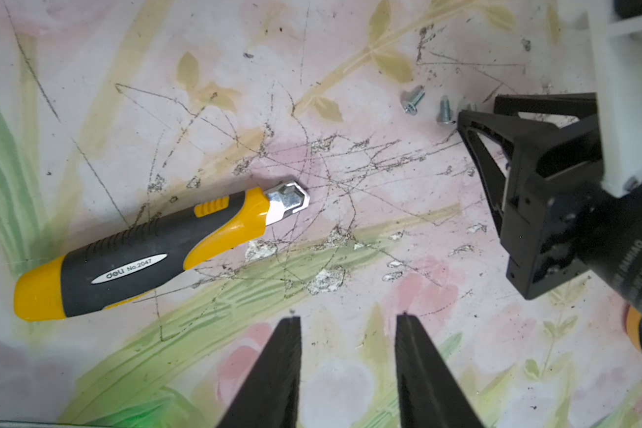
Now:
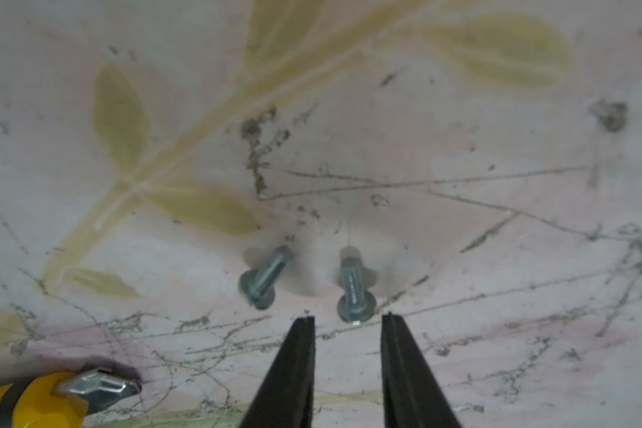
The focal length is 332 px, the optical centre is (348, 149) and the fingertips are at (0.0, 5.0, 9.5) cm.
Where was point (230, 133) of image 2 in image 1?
[416, 32]
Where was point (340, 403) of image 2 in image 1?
[415, 225]
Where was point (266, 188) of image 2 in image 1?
[420, 59]
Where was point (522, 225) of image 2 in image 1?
[503, 89]
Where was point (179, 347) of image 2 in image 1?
[343, 167]
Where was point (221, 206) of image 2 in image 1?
[401, 65]
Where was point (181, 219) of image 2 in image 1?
[382, 71]
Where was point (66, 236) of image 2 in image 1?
[326, 74]
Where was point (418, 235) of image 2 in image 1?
[469, 91]
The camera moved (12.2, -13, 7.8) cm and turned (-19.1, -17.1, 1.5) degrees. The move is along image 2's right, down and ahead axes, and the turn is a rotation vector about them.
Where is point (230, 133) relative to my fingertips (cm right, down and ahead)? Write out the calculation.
Same point in image 1: (416, 32)
Lens distortion: small
Corrected for the turn = (416, 32) rotated by (19.1, 17.1, -1.5) degrees = (555, -149)
Shift in x = 555 − 230 = 325 px
Pixels from centre = 555 − 348 = 207 px
Depth = (focal length × move right − pixels from centre × move ahead) ÷ shift = (332 × 12.2 − 207 × 7.8) ÷ 325 = (4050.4 − 1614.6) ÷ 325 = 2435.8 ÷ 325 = 7.5 cm
Right of the camera = (x − centre x) × depth ÷ focal length = (230 − 348) × 7.5 ÷ 332 = -2.7 cm
Down from the camera = (y − centre y) × depth ÷ focal length = (133 − 149) × 7.5 ÷ 332 = -0.4 cm
From the fingertips = (right, down, depth) − fingertips = (-2.7, -0.4, 7.5) − (0.0, 5.0, 9.5) = (-2.7, -5.4, -2.0) cm
Between the fingers? no
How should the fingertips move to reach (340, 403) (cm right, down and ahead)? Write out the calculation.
Same point in image 1: (415, 225)
Lens distortion: small
Corrected for the turn = (415, 225) rotated by (19.1, 17.1, -1.5) degrees = (527, 111)
Shift in y = 111 − 403 = -292 px
Pixels from centre = 111 − 149 = -38 px
Depth = (focal length × move down − pixels from centre × move ahead) ÷ shift = (332 × (-13) − (-38) × 7.8) ÷ (-292) = (-4316 − (-296.4)) ÷ (-292) = -4019.6 ÷ (-292) = 13.8 cm
Right of the camera ≈ -0.3 cm
Down from the camera ≈ 9.9 cm
From the fingertips = (right, down, depth) − fingertips = (-0.3, 9.9, 13.8) − (0.0, 5.0, 9.5) = (-0.3, 4.9, 4.3) cm
Between the fingers? no
